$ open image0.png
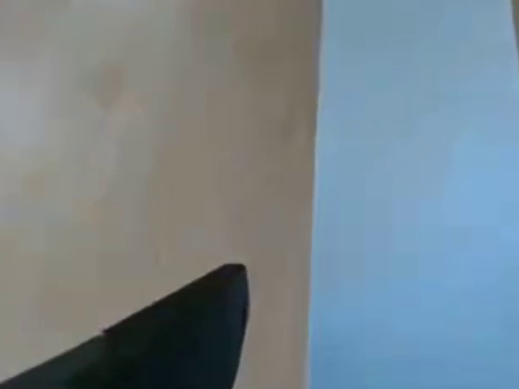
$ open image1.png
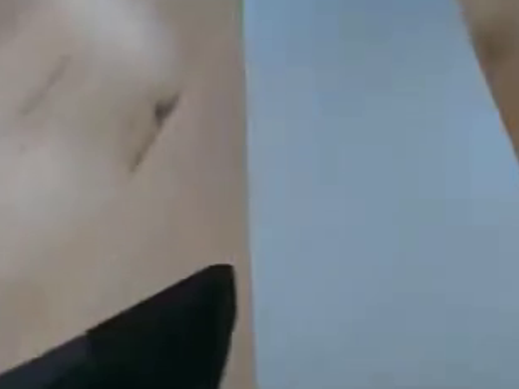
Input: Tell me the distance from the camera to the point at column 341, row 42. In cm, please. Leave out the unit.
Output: 13
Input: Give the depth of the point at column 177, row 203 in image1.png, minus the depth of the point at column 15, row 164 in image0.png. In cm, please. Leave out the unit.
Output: -5
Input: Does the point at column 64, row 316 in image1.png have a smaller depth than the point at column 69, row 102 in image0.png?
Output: Yes.
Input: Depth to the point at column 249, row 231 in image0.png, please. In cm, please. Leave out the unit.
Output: 18
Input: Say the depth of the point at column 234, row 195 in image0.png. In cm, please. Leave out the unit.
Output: 19
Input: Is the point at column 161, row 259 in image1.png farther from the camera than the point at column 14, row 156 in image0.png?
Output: No.
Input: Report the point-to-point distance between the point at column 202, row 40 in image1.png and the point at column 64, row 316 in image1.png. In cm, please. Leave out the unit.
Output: 11
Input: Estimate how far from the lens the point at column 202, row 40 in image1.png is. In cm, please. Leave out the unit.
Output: 22
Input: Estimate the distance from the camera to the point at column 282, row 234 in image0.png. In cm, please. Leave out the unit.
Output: 18
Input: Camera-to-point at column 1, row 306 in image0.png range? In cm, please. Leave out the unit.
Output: 20
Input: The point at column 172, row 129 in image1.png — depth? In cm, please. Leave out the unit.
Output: 19
